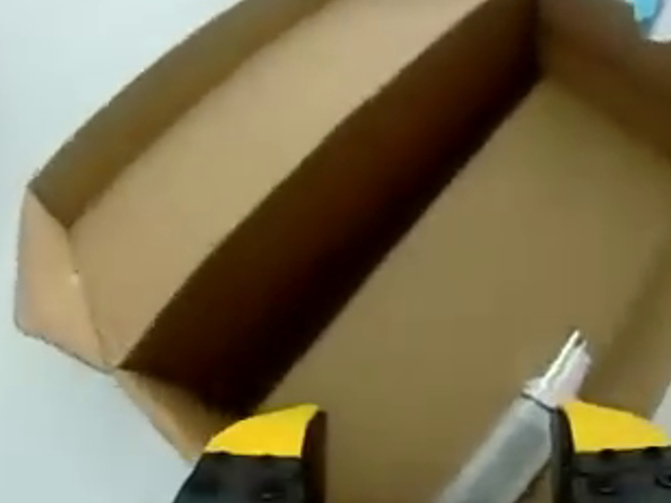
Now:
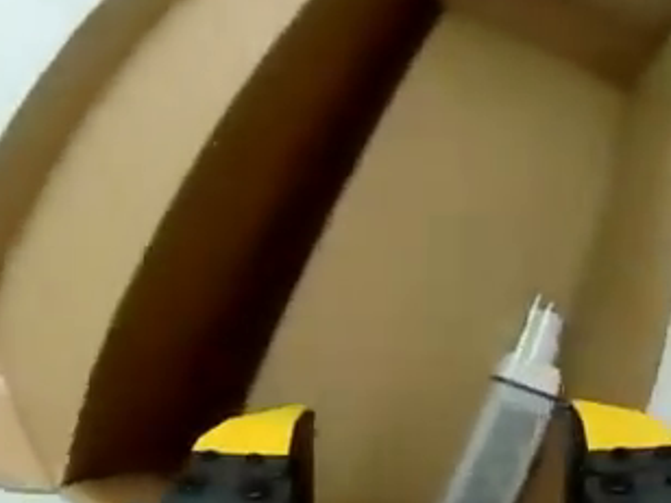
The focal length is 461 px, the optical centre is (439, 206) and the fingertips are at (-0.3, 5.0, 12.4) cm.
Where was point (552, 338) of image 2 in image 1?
[579, 373]
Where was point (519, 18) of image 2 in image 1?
[606, 96]
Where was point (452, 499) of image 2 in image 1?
[448, 496]
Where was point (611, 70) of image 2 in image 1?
out of view
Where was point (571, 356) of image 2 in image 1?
[596, 393]
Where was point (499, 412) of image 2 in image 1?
[516, 426]
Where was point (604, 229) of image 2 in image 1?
[645, 290]
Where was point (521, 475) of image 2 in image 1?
[523, 483]
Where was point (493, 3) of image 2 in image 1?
[586, 77]
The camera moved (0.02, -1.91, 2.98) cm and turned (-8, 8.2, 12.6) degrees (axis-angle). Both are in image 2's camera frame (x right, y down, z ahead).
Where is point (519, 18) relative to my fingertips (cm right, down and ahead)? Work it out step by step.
Same point in image 1: (606, 96)
Lens distortion: too large to triangulate
Estimated depth: about 24.9 cm
Right of the camera: about 4.7 cm
Down from the camera: about -10.9 cm
Offset = (right, down, depth) - fingertips = (4.7, -10.9, 24.9) - (-0.3, 5.0, 12.4) = (5.0, -15.9, 12.5) cm
Between the fingers? no
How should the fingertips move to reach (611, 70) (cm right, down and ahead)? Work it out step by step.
Same point in image 1: out of view, so can't triangulate
Estimated depth: about 25.6 cm
Right of the camera: about 10.4 cm
Down from the camera: about -8.2 cm
Offset = (right, down, depth) - fingertips = (10.4, -8.2, 25.6) - (-0.3, 5.0, 12.4) = (10.7, -13.2, 13.2) cm
Between the fingers? no
